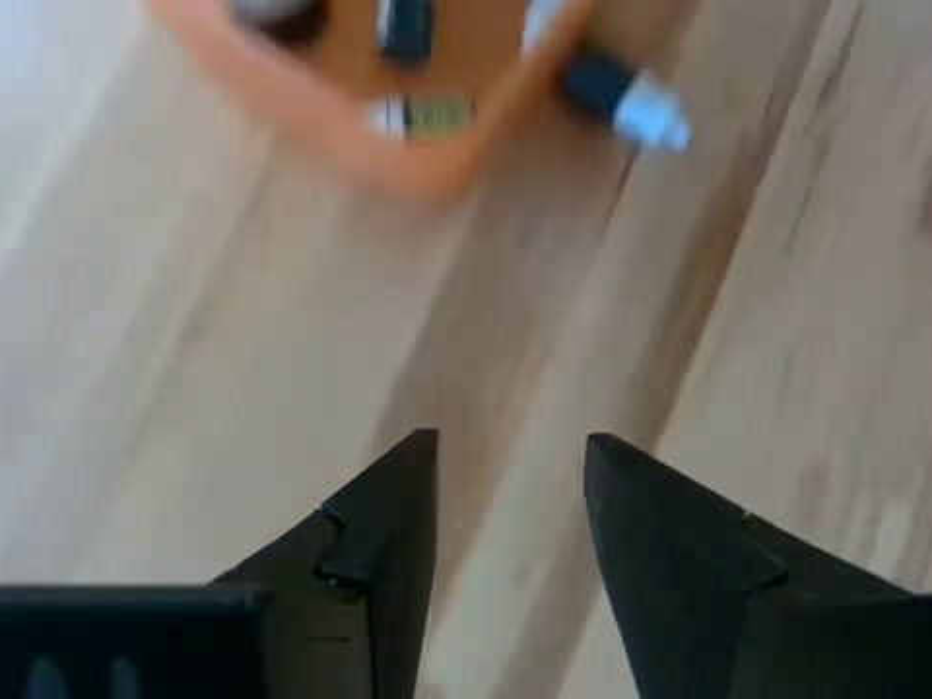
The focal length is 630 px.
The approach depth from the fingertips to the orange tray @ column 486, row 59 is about 0.152 m.
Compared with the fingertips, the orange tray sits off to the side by 0.004 m to the left.
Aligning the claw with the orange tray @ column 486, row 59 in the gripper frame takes 0.004 m to the left and 0.079 m up.
